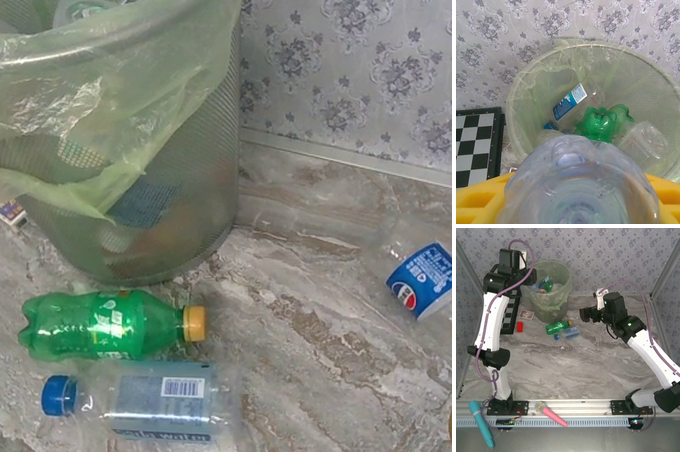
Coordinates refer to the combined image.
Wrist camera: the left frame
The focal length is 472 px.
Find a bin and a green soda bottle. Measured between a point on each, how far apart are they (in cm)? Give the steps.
Bin: at (129, 52), depth ≈ 24.1 cm
Green soda bottle: at (105, 323), depth ≈ 39.2 cm
Gap in the image plane ≈ 17.5 cm
Depth gap = 39.2 - 24.1 = 15.1 cm
Straight-line distance = sqrt(gap in the image plane^2 + depth gap^2) = sqrt(17.5^2 + 15.1^2) = 23.1 cm
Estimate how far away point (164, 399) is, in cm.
35.4
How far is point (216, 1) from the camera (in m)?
0.259
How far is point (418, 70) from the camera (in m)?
0.468
